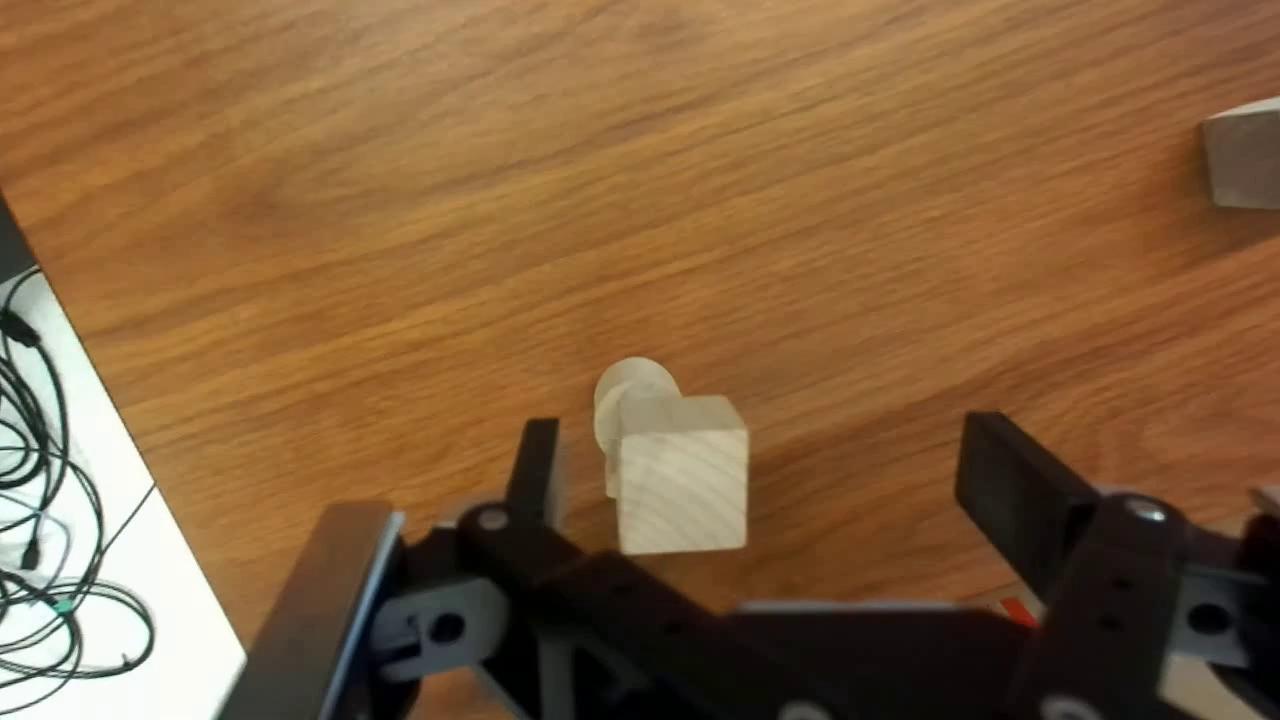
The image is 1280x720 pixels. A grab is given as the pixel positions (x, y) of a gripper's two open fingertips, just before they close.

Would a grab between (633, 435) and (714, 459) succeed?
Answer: No

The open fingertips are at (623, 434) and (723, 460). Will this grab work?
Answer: No

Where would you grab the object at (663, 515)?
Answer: [[570, 450], [763, 445]]

